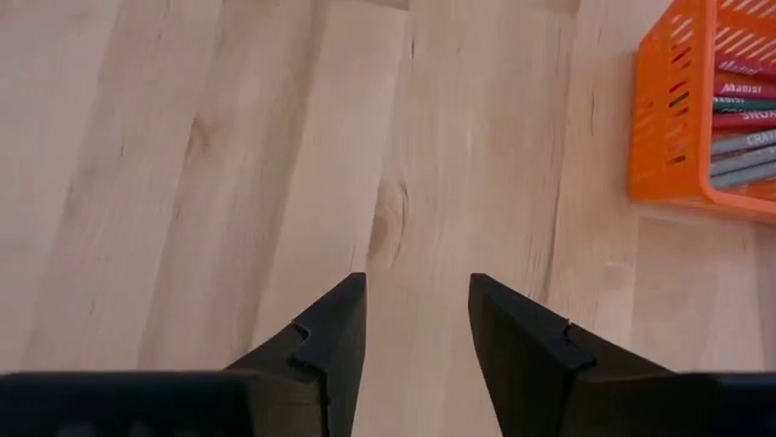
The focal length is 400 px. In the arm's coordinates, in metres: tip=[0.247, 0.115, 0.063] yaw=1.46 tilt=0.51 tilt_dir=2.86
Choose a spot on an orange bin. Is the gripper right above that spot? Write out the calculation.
Orange bin: at (705, 28)
Where the gripper would land: (392, 284)
Error right in the image ≈ 0.121 m
Error up in the image ≈ 0.102 m
Image right, in the arm's axes = (cos(yaw), sin(yaw)) = (cos(1.46), sin(1.46)) = (0.111, 0.994)
Image up, in the arm's axes = (-sin(yaw), cos(yaw)) = (-0.994, 0.111)
Move = error right × image right + error up × image up = 0.121 × (0.111, 0.994) + 0.102 × (-0.994, 0.111) = (-0.088, 0.132) m
New position = tip + move = (0.247, 0.115) + (-0.088, 0.132) = (0.159, 0.247) m
Length of the move = √((-0.088)² + 0.132²) = 0.159 m
Lined up (within 0.02 m)? 0.159 ≥ 0.02, so no
